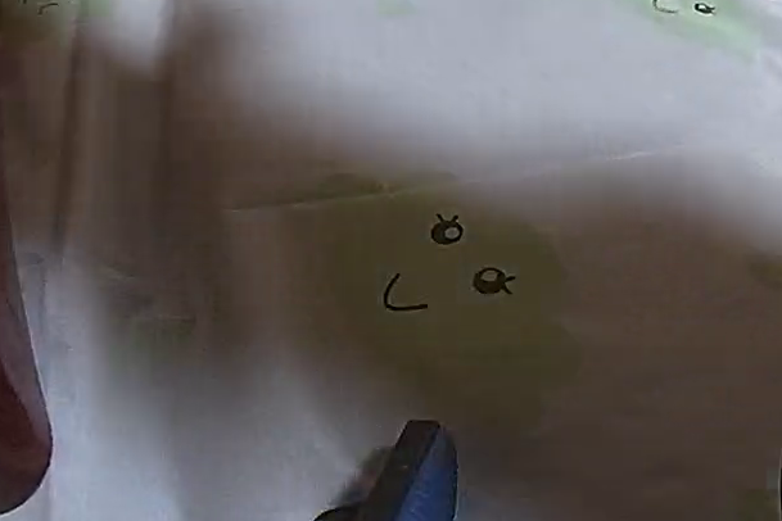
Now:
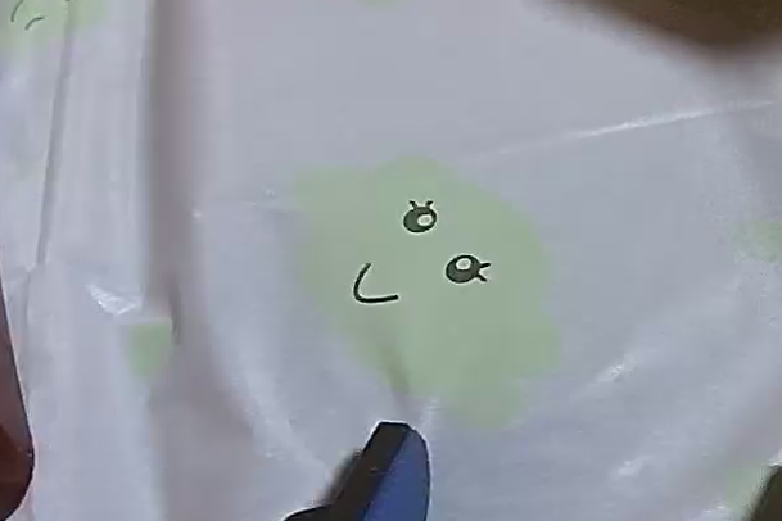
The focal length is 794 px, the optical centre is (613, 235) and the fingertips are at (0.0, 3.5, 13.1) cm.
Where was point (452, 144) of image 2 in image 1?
[472, 162]
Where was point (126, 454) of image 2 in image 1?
[145, 449]
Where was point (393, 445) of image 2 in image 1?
[424, 443]
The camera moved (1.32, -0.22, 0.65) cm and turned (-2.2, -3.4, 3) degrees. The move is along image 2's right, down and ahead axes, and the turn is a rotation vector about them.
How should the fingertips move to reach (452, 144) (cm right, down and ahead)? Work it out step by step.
Match in image 1: (472, 162)
Lens distortion: small
Without the rotation = (472, 162) rotated by (2.2, 3.4, -3) degrees = (515, 138)
Parallax in x = 515 − 452 = 63 px
Pixels from centre = 515 − 613 = -98 px
Depth = (focal length × move right − pixels from centre × move ahead) ÷ parallax = (794 × 1.32 − (-98) × 0.65) ÷ 63 = (1048.08 − (-63.7)) ÷ 63 = 1111.78 ÷ 63 = 17.6 cm
Right of the camera = (x − centre x) × depth ÷ focal length = (452 − 613) × 17.6 ÷ 794 = -3.6 cm
Down from the camera = (y − centre y) × depth ÷ focal length = (144 − 235) × 17.6 ÷ 794 = -2.0 cm
From the fingertips = (right, down, depth) − fingertips = (-3.6, -2.0, 17.6) − (0.0, 3.5, 13.1) = (-3.6, -5.5, 4.5) cm
Between the fingers? no
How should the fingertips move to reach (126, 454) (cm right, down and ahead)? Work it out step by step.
Match in image 1: (145, 449)
Lens distortion: too large to triangulate
Depth by eye ≈ 11.8 cm
Right of the camera ≈ -8.7 cm
Down from the camera ≈ 3.9 cm
From the fingertips = (right, down, depth) − fingertips = (-8.7, 3.9, 11.8) − (0.0, 3.5, 13.1) = (-8.7, 0.4, -1.3) cm
Between the fingers? no
